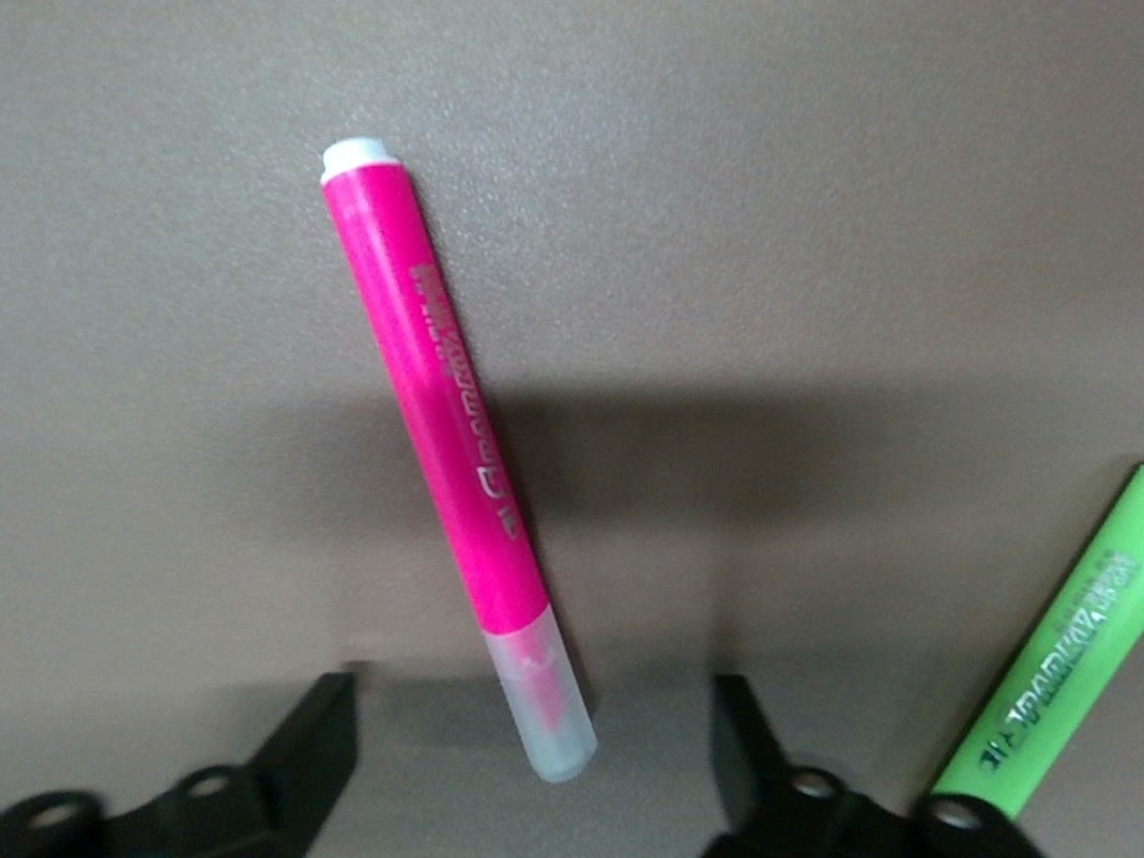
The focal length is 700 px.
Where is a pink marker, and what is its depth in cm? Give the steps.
Pixel: (456, 483)
Edges: (351, 140), (564, 777)
Size in the image = sqrt((564 - 351)^2 + (777 - 140)^2) = 672 px
Real size ≈ 13.2 cm
Distance = focal length * real size / size in the image = 700 * 13.2 / 672 = 13.8 cm
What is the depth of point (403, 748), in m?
0.152
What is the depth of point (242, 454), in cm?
13.7
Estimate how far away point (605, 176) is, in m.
0.126
